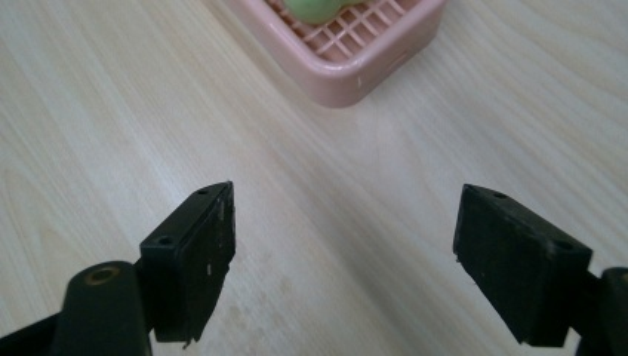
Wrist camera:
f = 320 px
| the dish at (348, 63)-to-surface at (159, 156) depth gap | 4 centimetres |
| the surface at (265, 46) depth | 18 centimetres |
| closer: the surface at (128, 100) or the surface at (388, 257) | the surface at (388, 257) |
